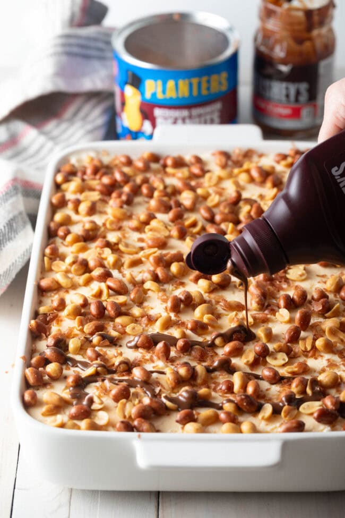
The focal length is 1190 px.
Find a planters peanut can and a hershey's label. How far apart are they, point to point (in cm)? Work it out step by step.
Planters peanut can: pixel (174, 73), depth: about 98.1 cm
Hershey's label: pixel (290, 93), depth: about 103.5 cm
Gap across the image: about 10.2 cm
Depth gap = 103.5 - 98.1 = 5.4 cm
Distance = sqrt(gap across the image^2 + depth gap^2) = sqrt(10.2^2 + 5.4^2) = 11.5 cm
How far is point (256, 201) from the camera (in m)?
0.907
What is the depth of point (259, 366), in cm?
78.6
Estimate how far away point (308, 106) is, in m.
1.042
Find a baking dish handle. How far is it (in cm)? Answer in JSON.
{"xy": [207, 453], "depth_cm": 72.5}
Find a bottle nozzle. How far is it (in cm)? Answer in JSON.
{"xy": [209, 254], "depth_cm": 77.8}
